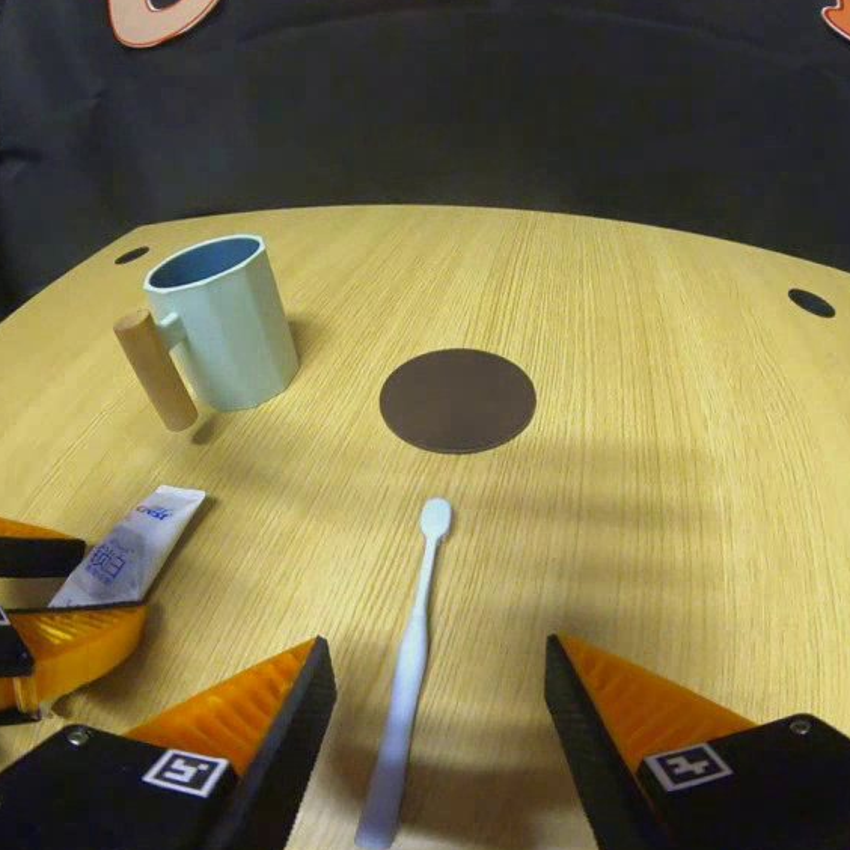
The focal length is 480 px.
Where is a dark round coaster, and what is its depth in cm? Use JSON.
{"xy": [457, 397], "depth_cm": 27.7}
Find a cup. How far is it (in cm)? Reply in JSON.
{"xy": [216, 317], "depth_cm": 23.4}
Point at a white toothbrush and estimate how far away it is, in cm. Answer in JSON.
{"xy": [436, 517], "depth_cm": 21.6}
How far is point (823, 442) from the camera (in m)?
0.231
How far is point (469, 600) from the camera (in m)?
0.190
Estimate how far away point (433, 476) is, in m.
0.238
